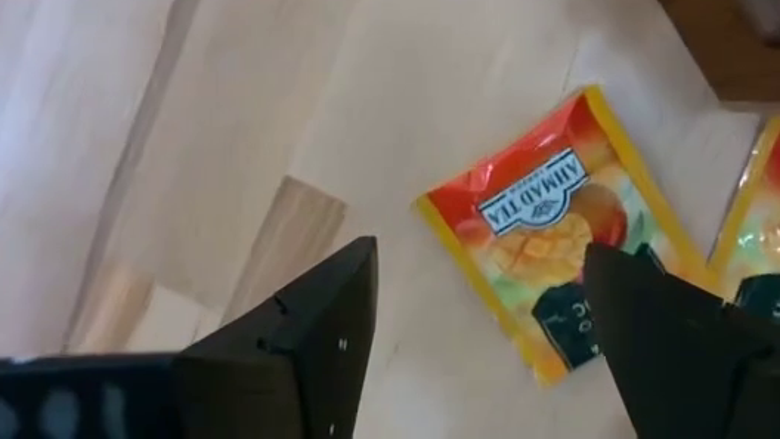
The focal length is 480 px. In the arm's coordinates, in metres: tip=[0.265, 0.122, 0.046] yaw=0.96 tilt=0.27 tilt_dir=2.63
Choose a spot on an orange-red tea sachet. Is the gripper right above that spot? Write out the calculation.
Orange-red tea sachet: pixel (554, 228)
Where the gripper would land: (481, 228)
Error right in the picture ≈ 0.022 m
Error up in the picture ≈ 0.000 m
Picture right, in the arm's axes = (cos(yaw), sin(yaw)) = (cos(0.96), sin(0.96)) = (0.574, 0.819)
Picture up, in the arm's axes = (-sin(yaw), cos(yaw)) = (-0.819, 0.574)
Move = error right × picture right + error up × picture up = 0.022 × (0.574, 0.819) + 0.000 × (-0.819, 0.574) = (0.013, 0.018) m
Goal = tip + move = (0.265, 0.122) + (0.013, 0.018) = (0.278, 0.140) m
Length of the move = √(0.013² + 0.018²) = 0.022 m
Lined up (within 0.02 m)? 0.022 ≥ 0.02, so no
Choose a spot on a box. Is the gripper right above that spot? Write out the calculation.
Box: pixel (749, 9)
Where the gripper would land: (481, 228)
Error right in the picture ≈ 0.060 m
Error up in the picture ≈ 0.058 m
Picture right, in the arm's axes = (cos(yaw), sin(yaw)) = (cos(0.96), sin(0.96)) = (0.574, 0.819)
Picture up, in the arm's axes = (-sin(yaw), cos(yaw)) = (-0.819, 0.574)
Move = error right × picture right + error up × picture up = 0.060 × (0.574, 0.819) + 0.058 × (-0.819, 0.574) = (-0.013, 0.082) m
Goal = tip + move = (0.265, 0.122) + (-0.013, 0.082) = (0.252, 0.204) m
Length of the move = √((-0.013)² + 0.082²) = 0.083 m
Lined up (within 0.02 m)? 0.083 ≥ 0.02, so no
